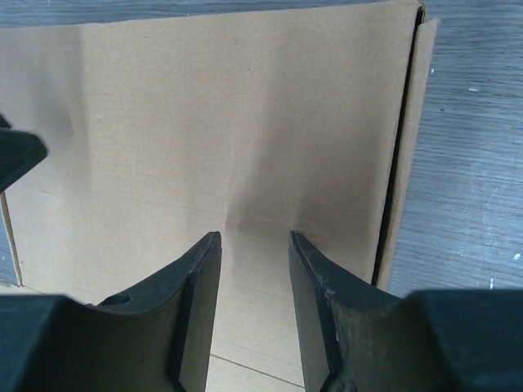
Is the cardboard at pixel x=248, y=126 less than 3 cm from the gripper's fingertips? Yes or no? No.
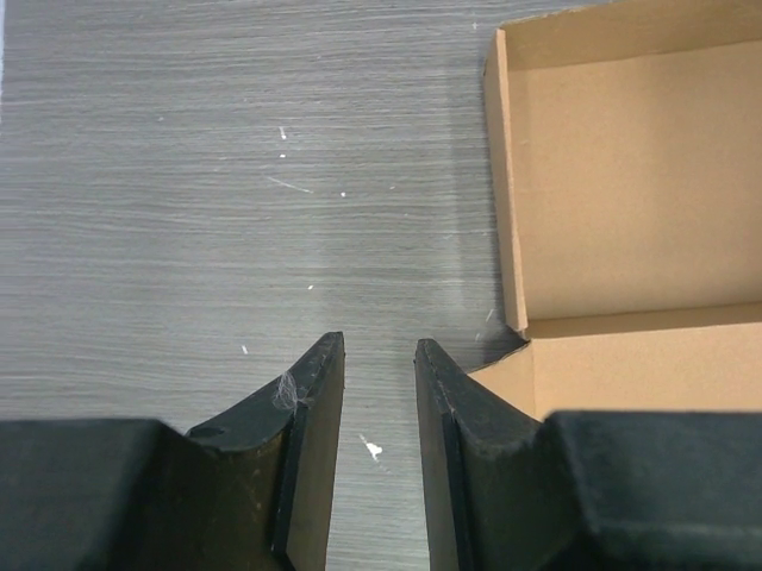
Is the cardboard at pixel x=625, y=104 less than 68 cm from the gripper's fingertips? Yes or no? Yes.
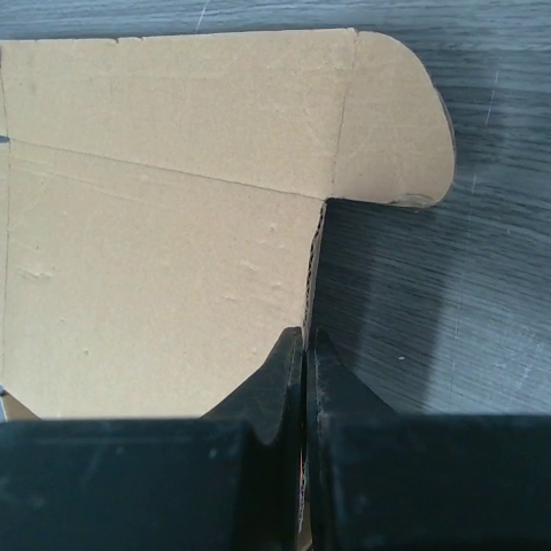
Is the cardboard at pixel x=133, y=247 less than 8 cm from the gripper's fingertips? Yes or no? No.
